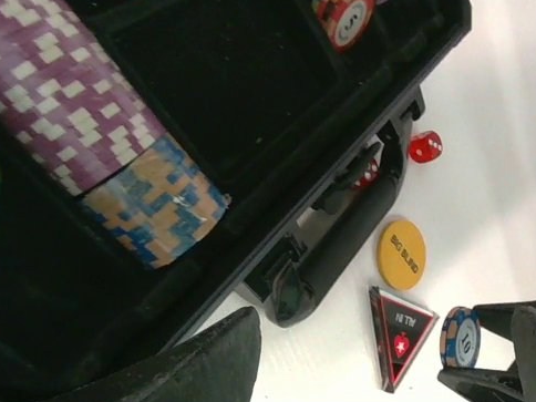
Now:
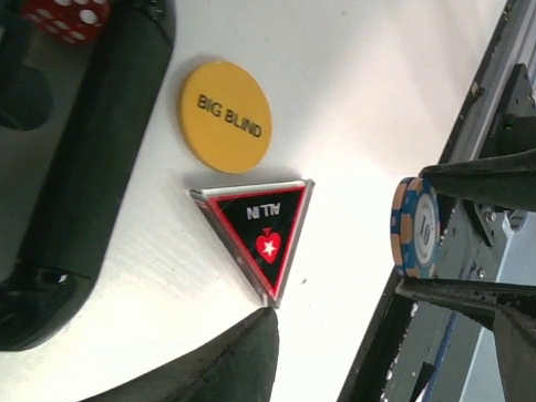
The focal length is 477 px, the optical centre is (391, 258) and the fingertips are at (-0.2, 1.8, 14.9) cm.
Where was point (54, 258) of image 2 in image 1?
[311, 279]
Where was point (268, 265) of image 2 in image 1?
[396, 358]
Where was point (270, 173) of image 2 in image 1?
[415, 299]
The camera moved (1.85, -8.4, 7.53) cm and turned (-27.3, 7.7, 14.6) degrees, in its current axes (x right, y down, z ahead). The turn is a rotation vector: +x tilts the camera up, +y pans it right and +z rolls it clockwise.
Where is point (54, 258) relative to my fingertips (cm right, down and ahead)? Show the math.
Same point in image 1: (311, 279)
Lens distortion: small
With the camera's turn undone = (311, 279) rotated by (27.3, -7.7, -14.6) degrees = (210, 69)
Disparity in y = 69 - 258 = -189 px
Pixels from centre = 69 - 258 = -189 px
Depth = (focal length * move down - pixels from centre * move ahead) / disparity = (477 * (-8.4) - (-189) * 7.53) / (-189) = (-4006.8 - (-1423.17)) / (-189) = -2583.63 / (-189) = 13.7 cm
Right of the camera = (x - centre x) * depth / focal length = (54 - 391) * 13.7 / 477 = -9.7 cm
Down from the camera = (y - centre y) * depth / focal length = (258 - 258) * 13.7 / 477 = 0.0 cm
Offset = (right, down, depth) - fingertips = (-9.7, 0.0, 13.7) - (-0.2, 1.8, 14.9) = (-9.5, -1.8, -1.2) cm
Between the fingers? no
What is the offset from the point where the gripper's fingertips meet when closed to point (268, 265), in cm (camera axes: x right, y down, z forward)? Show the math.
Same point in image 1: (396, 358)
Lens distortion: small
With the camera's turn undone = (396, 358) rotated by (27.3, -7.7, -14.6) degrees = (326, 132)
Disparity in y = 132 - 265 = -133 px
Pixels from centre = 132 - 258 = -126 px
Depth = (focal length * move down - pixels from centre * move ahead) / disparity = (477 * (-8.4) - (-126) * 7.53) / (-133) = (-4006.8 - (-948.78)) / (-133) = -3058.02 / (-133) = 23.0 cm
Right of the camera = (x - centre x) * depth / focal length = (268 - 391) * 23.0 / 477 = -5.9 cm
Down from the camera = (y - centre y) * depth / focal length = (265 - 258) * 23.0 / 477 = 0.3 cm
Offset = (right, down, depth) - fingertips = (-5.9, 0.3, 23.0) - (-0.2, 1.8, 14.9) = (-5.7, -1.5, 8.1) cm
Between the fingers? no
